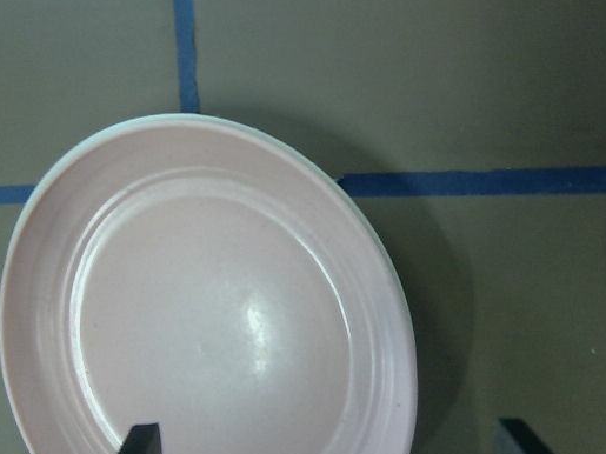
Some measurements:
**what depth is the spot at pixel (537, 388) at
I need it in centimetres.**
22.3

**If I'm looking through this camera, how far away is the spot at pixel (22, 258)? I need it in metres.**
0.259

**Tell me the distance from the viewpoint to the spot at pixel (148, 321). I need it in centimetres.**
26.7

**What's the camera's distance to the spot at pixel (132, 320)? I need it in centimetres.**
26.9

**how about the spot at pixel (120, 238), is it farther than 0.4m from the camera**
No.

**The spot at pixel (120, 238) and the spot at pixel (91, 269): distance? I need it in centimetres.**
2.5

